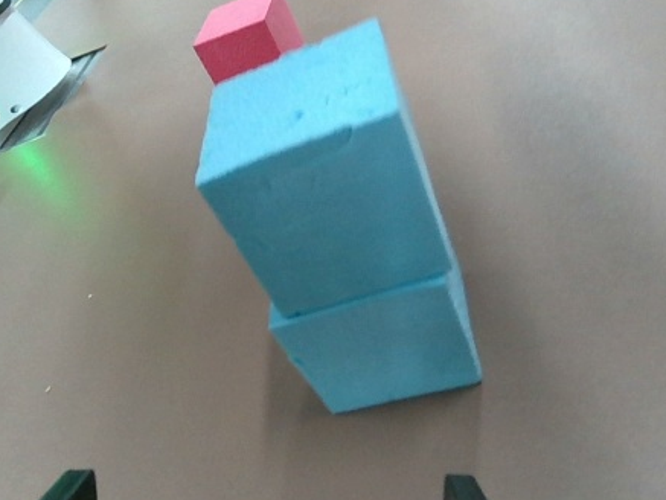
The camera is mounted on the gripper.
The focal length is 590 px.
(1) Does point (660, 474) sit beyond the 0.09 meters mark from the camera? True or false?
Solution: true
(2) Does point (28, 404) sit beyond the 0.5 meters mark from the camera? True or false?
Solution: false
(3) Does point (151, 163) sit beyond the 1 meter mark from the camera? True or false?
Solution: false
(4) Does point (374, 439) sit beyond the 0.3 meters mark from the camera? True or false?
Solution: false
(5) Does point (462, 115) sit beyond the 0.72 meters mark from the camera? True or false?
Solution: false
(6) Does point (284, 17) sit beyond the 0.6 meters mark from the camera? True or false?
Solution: false
